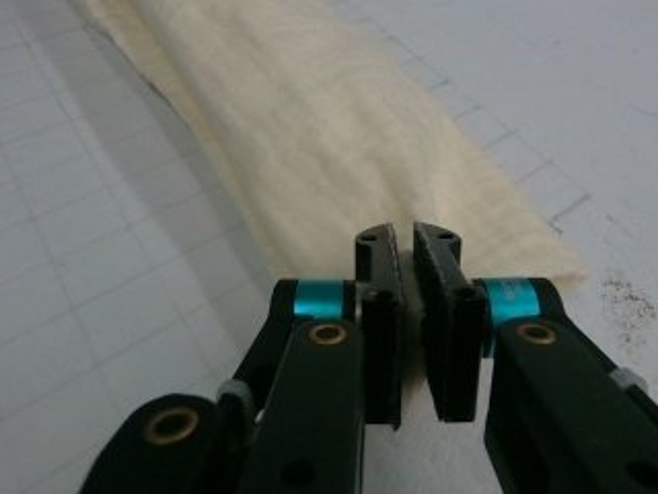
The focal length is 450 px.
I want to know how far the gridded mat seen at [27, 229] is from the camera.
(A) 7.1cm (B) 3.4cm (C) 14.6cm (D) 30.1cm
(C) 14.6cm
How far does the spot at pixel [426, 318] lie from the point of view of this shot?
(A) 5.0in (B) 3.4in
(B) 3.4in
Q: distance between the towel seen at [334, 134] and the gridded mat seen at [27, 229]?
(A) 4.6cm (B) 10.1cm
(B) 10.1cm
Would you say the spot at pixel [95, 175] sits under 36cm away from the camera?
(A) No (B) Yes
(B) Yes
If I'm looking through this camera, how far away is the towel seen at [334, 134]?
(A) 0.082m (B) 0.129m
(B) 0.129m
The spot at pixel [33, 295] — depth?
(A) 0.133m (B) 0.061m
(A) 0.133m
